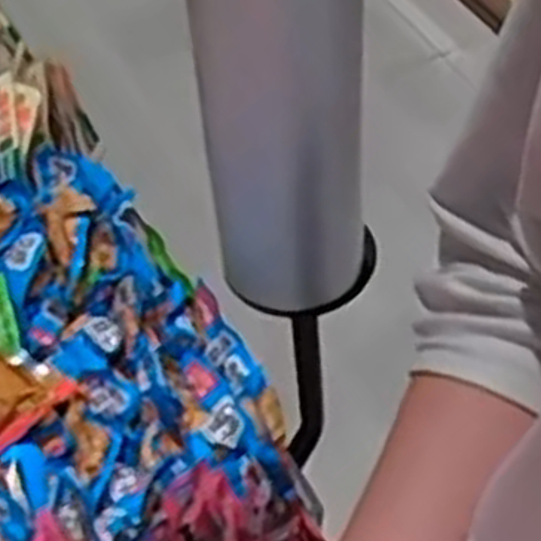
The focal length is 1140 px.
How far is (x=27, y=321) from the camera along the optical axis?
721 millimetres

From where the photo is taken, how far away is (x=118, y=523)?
598mm

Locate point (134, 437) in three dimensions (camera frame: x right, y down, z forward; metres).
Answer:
(-0.080, 0.098, 0.693)

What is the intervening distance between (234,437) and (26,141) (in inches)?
10.77

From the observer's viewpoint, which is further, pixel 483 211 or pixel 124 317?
pixel 124 317

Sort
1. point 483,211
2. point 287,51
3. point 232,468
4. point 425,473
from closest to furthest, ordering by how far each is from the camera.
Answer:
point 425,473 < point 483,211 < point 287,51 < point 232,468

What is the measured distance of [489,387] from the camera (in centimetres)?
44.2

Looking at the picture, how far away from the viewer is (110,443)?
673 mm

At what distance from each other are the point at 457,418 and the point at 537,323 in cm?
4.9

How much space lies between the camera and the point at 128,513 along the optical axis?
601 millimetres

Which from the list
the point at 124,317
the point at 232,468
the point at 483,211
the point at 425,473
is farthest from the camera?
the point at 124,317

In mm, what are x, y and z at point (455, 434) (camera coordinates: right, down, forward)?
(69, 61, 429)

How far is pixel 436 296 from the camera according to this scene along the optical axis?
474 mm

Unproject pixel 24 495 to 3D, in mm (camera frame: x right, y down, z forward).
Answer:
(-130, 119, 628)

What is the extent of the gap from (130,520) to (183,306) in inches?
6.20

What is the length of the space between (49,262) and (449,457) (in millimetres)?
375

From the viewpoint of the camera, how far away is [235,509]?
616mm

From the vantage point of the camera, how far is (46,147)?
798 mm

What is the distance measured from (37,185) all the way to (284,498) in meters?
0.273

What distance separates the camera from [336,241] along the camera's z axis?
2.217 ft

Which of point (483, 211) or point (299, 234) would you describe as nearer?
point (483, 211)

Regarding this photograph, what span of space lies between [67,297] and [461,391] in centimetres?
35.9

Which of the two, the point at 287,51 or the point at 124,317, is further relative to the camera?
the point at 124,317
